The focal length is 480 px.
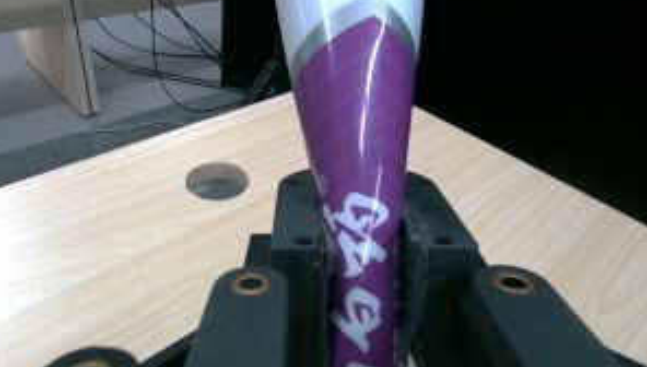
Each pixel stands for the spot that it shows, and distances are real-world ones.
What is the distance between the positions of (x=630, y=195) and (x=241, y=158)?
75.1 centimetres

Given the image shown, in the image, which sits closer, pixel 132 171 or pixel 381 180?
pixel 381 180

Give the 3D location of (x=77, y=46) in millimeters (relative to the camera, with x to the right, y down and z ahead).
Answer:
(-772, -429, 1459)

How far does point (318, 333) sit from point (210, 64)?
2027 mm

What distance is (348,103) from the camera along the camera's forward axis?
88mm

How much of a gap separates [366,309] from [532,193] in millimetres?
377

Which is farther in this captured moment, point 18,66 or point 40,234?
point 18,66

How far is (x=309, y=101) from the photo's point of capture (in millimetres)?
91

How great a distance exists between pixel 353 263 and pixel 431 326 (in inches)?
0.68

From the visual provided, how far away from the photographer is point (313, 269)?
7.9 centimetres

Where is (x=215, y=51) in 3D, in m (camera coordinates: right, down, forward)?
(-0.466, -0.569, 2.021)

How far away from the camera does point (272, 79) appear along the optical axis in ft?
4.759

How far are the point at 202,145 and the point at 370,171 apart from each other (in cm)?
35.2

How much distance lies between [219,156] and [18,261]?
171 mm

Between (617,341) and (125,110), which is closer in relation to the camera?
(617,341)

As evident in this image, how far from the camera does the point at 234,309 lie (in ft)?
0.215

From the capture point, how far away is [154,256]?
30.9cm

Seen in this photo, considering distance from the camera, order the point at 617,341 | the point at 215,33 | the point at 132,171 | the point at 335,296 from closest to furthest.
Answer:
1. the point at 335,296
2. the point at 617,341
3. the point at 132,171
4. the point at 215,33

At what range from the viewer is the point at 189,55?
2.011 m

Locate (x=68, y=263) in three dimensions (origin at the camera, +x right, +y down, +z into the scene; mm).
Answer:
(-160, 50, 295)

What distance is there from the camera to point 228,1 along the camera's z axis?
5.270ft

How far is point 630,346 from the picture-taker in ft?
0.992

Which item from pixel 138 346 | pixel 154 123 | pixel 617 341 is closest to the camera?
pixel 138 346
